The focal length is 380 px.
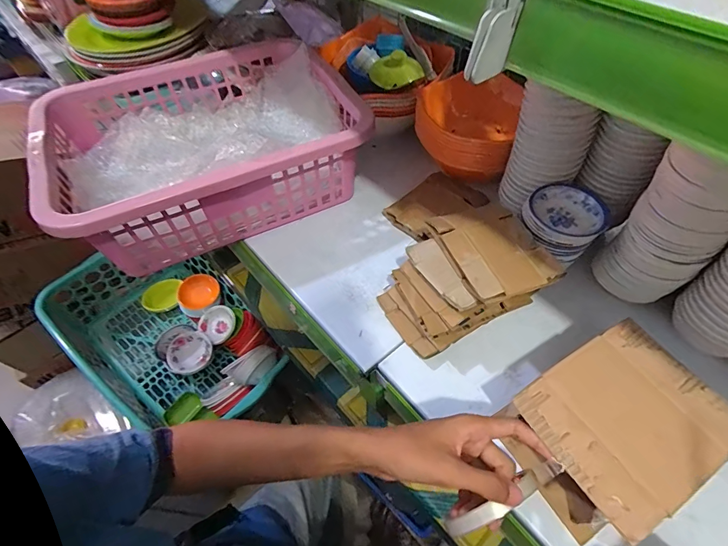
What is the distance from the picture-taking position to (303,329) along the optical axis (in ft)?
1.71

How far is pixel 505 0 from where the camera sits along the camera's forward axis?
202mm

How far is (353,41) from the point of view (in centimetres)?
69.3

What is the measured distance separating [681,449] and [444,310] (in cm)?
22.7

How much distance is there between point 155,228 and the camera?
18.46 inches

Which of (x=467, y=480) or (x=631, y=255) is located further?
(x=631, y=255)

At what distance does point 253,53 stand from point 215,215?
32.6 centimetres

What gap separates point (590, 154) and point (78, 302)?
38.25 inches

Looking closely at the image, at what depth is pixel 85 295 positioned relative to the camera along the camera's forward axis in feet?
2.68

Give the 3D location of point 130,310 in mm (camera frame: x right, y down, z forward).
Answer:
(-540, 87, 886)

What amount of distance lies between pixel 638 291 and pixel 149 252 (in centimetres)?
62.1

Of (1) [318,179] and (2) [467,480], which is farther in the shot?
(1) [318,179]

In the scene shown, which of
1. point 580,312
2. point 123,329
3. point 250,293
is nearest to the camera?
point 580,312

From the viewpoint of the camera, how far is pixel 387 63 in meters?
0.62

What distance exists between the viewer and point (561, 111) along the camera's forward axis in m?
0.44

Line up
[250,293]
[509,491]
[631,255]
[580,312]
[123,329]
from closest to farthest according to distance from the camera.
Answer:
[509,491] → [631,255] → [580,312] → [250,293] → [123,329]

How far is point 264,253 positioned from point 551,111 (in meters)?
0.45

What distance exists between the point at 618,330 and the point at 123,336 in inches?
36.38

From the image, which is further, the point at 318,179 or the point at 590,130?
the point at 318,179

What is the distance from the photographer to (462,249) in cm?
42.2

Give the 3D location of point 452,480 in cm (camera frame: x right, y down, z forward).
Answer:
(6.7, 15.8, 29.2)

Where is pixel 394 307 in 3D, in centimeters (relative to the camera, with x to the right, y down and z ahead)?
(3.8, 4.3, 47.7)

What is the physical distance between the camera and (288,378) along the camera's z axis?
0.83m
